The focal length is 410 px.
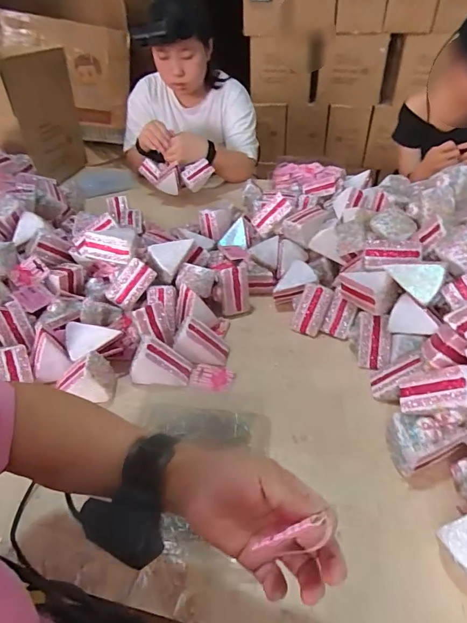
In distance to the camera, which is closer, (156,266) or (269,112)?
(156,266)

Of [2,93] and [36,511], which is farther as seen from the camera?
[2,93]

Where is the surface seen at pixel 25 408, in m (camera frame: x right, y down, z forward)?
(-0.192, 0.090, 0.380)

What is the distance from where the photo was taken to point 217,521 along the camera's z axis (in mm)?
327

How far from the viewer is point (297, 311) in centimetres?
77.6

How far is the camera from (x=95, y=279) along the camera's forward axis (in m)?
0.829

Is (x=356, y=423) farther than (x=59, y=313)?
No

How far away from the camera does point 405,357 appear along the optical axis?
25.05 inches

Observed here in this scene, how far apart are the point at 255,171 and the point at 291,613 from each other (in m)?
1.289

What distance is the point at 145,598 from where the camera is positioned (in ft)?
1.429

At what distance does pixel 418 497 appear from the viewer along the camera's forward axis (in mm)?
512

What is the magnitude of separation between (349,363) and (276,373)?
127 millimetres

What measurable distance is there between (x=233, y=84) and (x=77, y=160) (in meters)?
0.620

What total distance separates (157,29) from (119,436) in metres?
1.300

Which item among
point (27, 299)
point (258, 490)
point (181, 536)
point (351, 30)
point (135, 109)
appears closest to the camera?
point (258, 490)

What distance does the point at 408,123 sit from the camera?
54.21 inches

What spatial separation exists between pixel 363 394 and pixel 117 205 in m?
0.832

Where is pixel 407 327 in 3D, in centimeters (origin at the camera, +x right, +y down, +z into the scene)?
(27.5, 2.6, 65.0)

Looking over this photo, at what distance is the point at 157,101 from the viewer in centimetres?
147.6

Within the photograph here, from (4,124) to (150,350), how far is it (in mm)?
1124

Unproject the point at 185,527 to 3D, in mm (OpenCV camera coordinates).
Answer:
(-56, 255, 485)

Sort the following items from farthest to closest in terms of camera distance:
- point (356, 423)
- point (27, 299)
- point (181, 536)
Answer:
1. point (27, 299)
2. point (356, 423)
3. point (181, 536)

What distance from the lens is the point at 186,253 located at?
81.6cm
